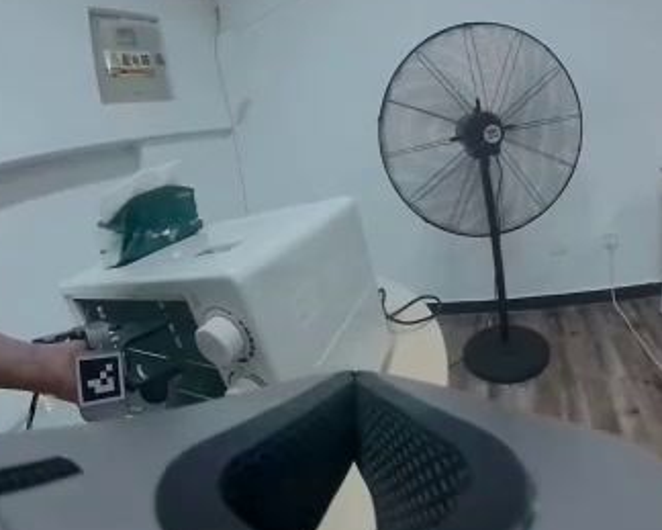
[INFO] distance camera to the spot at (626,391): 894 mm
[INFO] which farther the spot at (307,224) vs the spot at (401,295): The spot at (401,295)
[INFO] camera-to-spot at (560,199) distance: 1284 mm
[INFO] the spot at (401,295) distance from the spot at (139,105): 1649 mm
